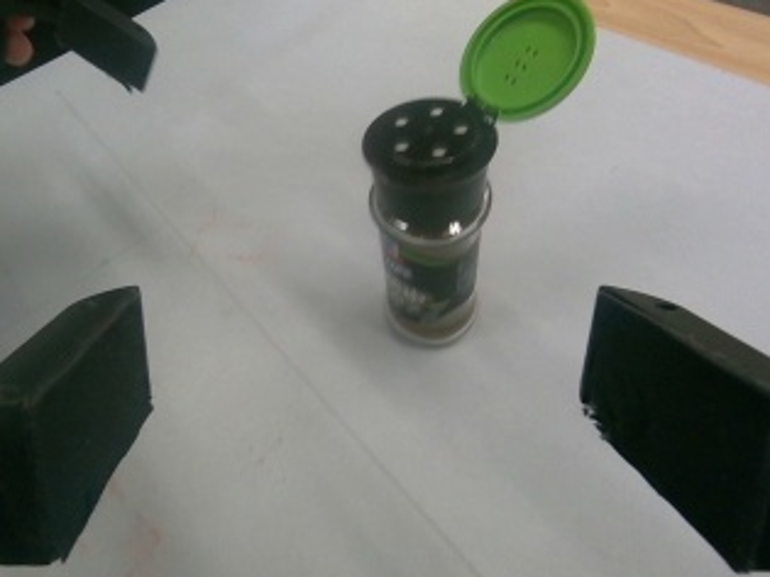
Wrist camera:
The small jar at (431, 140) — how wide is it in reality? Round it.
0.04 m
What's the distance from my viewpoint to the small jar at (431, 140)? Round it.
0.16 m
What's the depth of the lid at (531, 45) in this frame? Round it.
0.16 m
